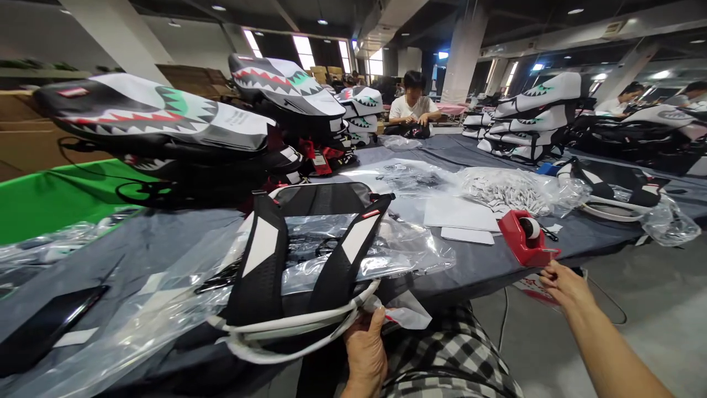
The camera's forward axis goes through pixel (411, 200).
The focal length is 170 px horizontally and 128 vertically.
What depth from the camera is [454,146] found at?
1420 millimetres

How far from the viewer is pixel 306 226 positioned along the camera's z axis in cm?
43.4

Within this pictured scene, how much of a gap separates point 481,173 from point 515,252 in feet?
1.596

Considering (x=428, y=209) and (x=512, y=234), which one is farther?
(x=428, y=209)

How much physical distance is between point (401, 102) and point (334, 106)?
42.78 inches

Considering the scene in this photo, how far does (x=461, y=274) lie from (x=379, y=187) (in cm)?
56.1

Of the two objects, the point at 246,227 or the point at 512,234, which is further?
the point at 512,234

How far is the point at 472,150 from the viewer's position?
4.502 feet

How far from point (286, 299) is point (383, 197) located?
36.1 centimetres

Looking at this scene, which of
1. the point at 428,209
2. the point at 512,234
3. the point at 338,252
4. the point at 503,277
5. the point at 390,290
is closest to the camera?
the point at 338,252

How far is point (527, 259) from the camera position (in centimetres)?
47.0

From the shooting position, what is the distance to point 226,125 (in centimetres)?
64.6

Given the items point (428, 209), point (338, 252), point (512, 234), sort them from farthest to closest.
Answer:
point (428, 209), point (512, 234), point (338, 252)

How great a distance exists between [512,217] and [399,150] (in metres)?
1.032

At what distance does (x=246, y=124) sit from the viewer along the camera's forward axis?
0.663 m

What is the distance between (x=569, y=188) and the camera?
0.703 meters

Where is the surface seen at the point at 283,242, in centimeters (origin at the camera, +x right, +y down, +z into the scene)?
(-27.3, 11.9, 37.0)

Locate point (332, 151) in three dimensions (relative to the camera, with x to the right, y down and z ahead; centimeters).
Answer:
(-41.2, -33.4, 90.2)

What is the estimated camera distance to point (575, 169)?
0.890 meters

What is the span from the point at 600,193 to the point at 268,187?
1.242 m

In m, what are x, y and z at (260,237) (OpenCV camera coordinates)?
(-0.325, 0.106, 0.373)

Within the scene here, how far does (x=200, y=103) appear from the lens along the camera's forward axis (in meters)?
0.606

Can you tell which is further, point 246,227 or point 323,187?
point 323,187
